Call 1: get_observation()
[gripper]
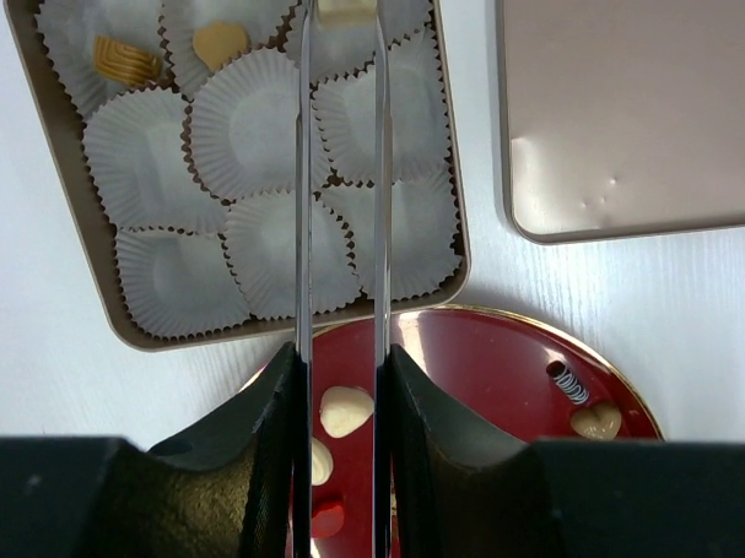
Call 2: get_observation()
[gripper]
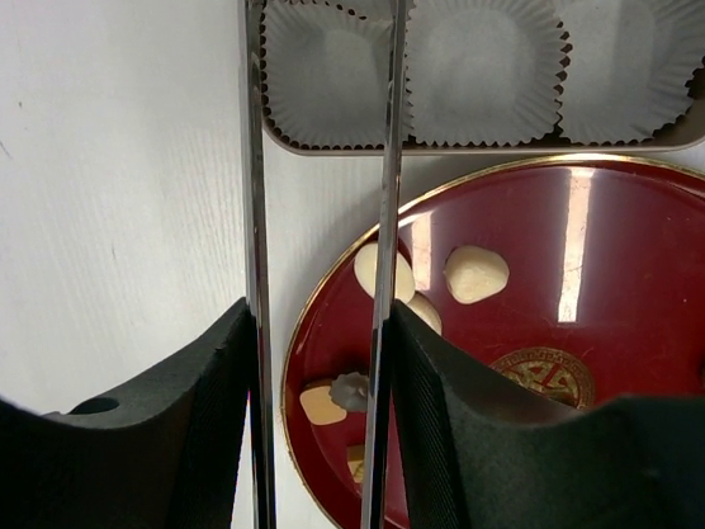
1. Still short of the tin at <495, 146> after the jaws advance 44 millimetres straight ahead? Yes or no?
yes
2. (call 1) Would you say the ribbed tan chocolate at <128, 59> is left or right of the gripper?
That's left.
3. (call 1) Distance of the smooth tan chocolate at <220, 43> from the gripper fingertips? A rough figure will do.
I estimate 177 millimetres.
